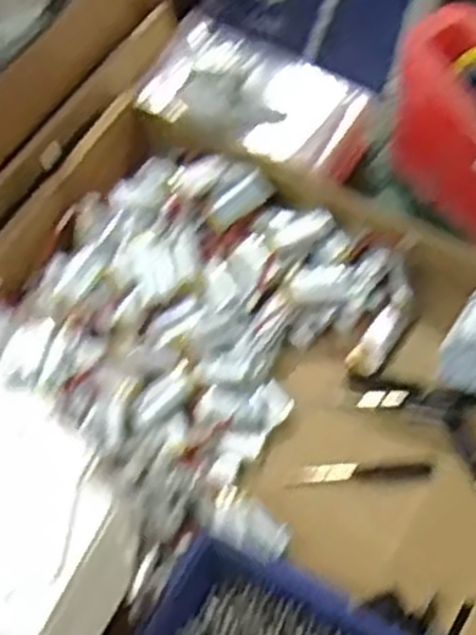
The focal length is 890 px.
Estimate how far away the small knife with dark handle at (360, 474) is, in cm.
52.4
